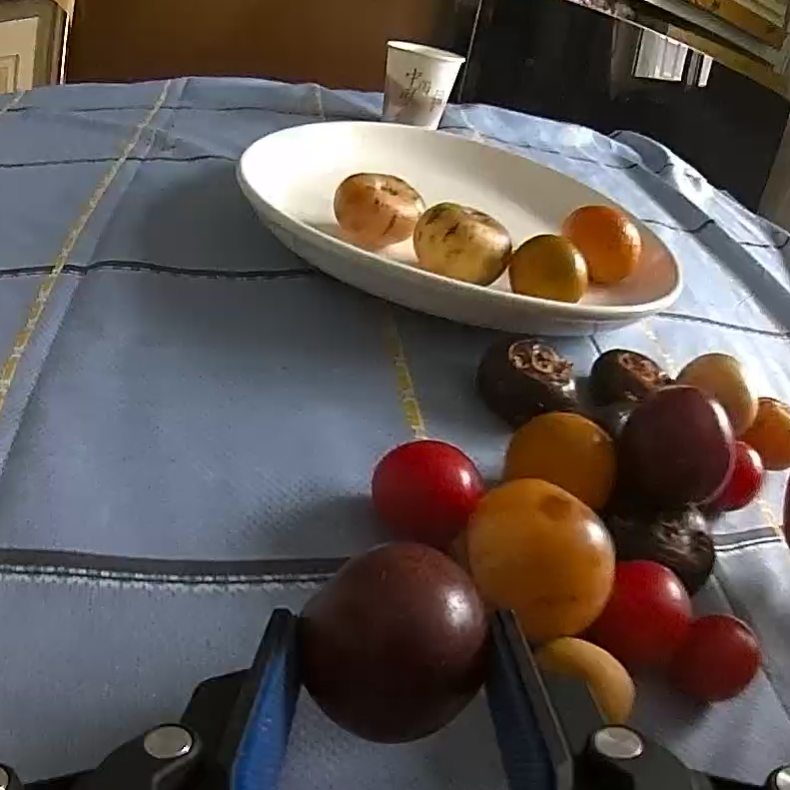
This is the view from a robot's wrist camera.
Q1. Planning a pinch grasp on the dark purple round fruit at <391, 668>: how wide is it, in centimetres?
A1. About 3.9 centimetres.

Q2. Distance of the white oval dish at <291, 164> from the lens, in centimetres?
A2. About 33.2 centimetres.

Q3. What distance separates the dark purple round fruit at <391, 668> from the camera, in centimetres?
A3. About 10.6 centimetres.

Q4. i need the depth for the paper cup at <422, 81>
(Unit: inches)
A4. About 18.3 inches.

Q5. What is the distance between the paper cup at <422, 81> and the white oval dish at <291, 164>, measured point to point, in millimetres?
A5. About 229 millimetres.

